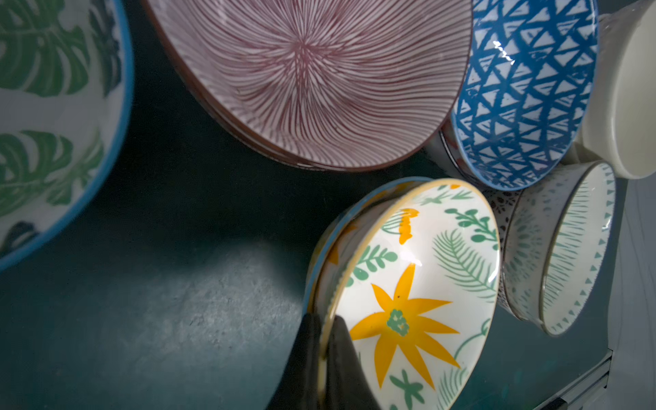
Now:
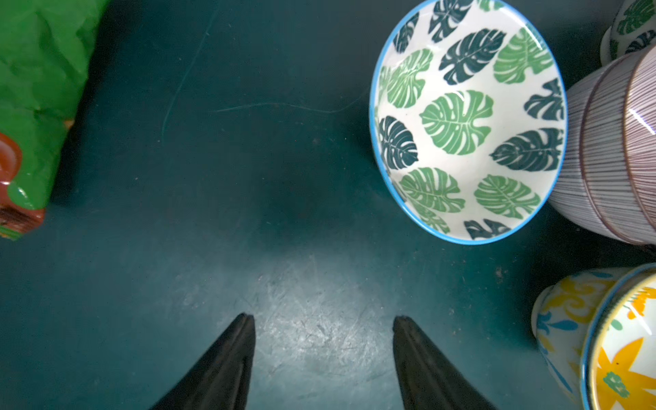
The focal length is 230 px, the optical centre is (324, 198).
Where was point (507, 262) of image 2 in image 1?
[268, 221]
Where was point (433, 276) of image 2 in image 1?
[138, 287]
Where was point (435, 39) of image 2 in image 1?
out of view
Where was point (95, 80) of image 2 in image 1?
out of view
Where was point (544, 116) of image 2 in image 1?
out of view
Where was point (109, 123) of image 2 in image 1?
out of view
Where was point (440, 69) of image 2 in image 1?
out of view
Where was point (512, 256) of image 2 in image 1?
[273, 211]
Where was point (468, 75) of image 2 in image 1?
out of view
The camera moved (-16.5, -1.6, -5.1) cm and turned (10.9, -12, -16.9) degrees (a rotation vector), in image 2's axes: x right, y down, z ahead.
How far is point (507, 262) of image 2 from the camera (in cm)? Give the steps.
In image 1: (268, 221)
Lens distortion: small
Corrected for the turn = (268, 221) rotated by (-10.9, 12, 16.9) degrees = (305, 254)
Disparity in x = 305 - 507 = -202 px
Pixels from centre = 305 - 324 = -19 px
Depth = (focal length * move right - pixels from centre * move ahead) / disparity = (230 * (-16.5) - (-19) * (-5.1)) / (-202) = (-3795 - 96.9) / (-202) = -3891.9 / (-202) = 19.3 cm
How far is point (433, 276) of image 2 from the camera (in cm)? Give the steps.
In image 1: (138, 287)
Lens distortion: small
Corrected for the turn = (138, 287) rotated by (-10.9, 12, 16.9) degrees = (176, 275)
Disparity in x = 176 - 433 = -257 px
Pixels from centre = 176 - 324 = -148 px
Depth = (focal length * move right - pixels from centre * move ahead) / disparity = (230 * (-16.5) - (-148) * (-5.1)) / (-257) = (-3795 - 754.8) / (-257) = -4549.8 / (-257) = 17.7 cm
